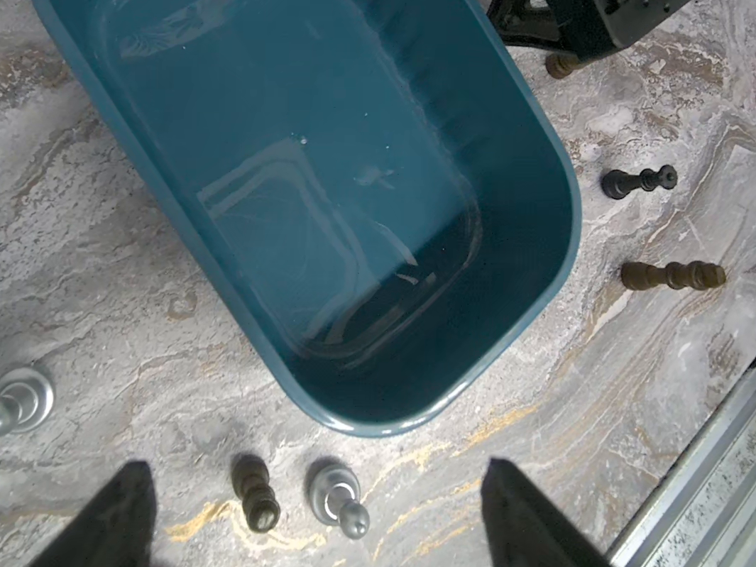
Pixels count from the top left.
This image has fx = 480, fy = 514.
### How far across, left or right, is the storage box at column 292, row 133 from the jaws?
1.6 cm left

### What is the projected distance from the fingertips to the storage box at column 292, row 133 along the approach direction?
~17.9 cm

